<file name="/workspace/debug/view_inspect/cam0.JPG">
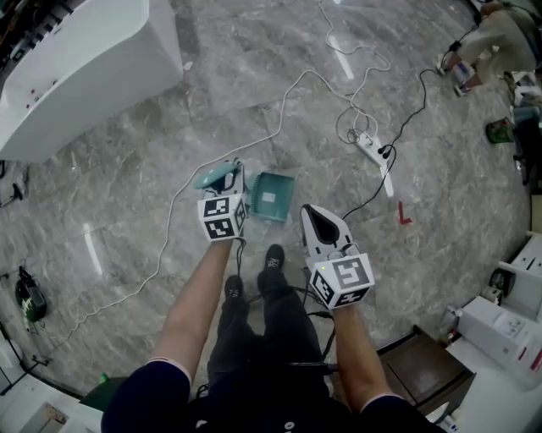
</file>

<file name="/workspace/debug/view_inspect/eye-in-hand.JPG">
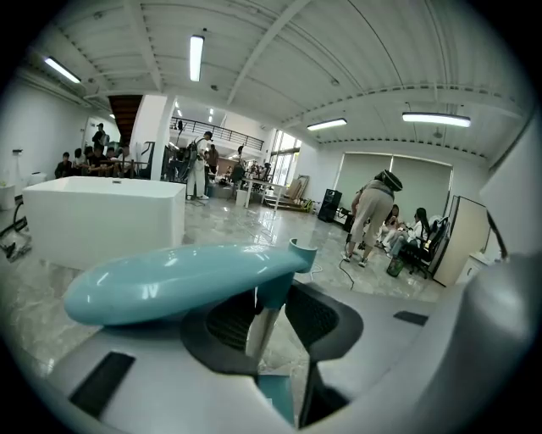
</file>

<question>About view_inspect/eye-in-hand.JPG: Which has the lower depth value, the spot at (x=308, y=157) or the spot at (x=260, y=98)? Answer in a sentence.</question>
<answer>The spot at (x=260, y=98) sits closer.</answer>
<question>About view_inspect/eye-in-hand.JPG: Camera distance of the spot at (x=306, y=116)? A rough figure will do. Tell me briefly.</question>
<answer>10 feet or so.</answer>
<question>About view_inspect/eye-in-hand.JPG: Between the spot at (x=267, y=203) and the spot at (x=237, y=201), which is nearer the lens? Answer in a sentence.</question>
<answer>That would be the spot at (x=237, y=201).</answer>
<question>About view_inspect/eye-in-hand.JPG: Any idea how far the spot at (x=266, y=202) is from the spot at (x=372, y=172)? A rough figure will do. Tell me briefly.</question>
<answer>roughly 12 feet</answer>
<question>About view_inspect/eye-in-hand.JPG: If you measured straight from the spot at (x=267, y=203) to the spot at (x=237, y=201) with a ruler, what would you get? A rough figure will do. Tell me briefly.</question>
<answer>Roughly 4 feet in a straight line.</answer>
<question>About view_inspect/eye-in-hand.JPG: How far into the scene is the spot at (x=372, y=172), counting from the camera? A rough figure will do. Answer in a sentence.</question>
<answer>The camera is 11 feet from the spot at (x=372, y=172).</answer>
